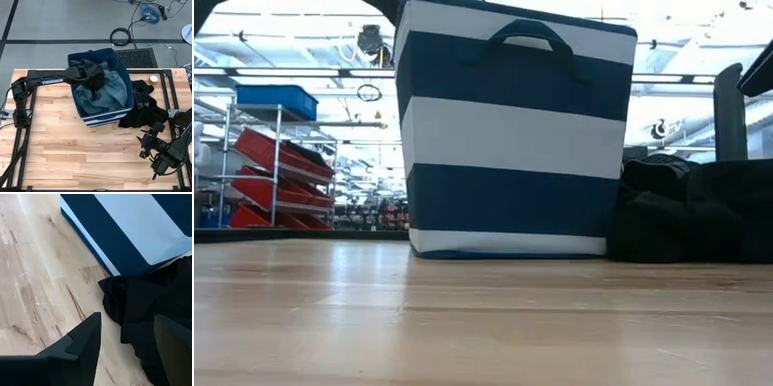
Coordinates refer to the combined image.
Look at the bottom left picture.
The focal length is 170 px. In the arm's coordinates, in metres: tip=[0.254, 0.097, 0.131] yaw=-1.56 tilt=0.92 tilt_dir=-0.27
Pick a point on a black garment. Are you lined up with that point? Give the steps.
Black garment: at (171, 295)
Where the gripper would land if lowered straight down: (83, 354)
Offset right in the picture ~ 0.102 m
Offset up in the picture ~ 0.074 m
Picture right, in the arm's axes = (cos(yaw), sin(yaw)) = (cos(-1.56), sin(-1.56)) = (0.011, -1.000)
Picture up, in the arm's axes = (-sin(yaw), cos(yaw)) = (1.000, 0.011)
Move = offset right * picture right + offset up * picture up = 0.102 * (0.011, -1.000) + 0.074 * (1.000, 0.011) = (0.075, -0.101) m
New position = tip + move = (0.254, 0.097) + (0.075, -0.101) = (0.329, -0.004) m
Distance to move = sqrt(0.075**2 + (-0.101)**2) = 0.126 m
Lined up (within 0.02 m)? 0.126 >= 0.02, so no
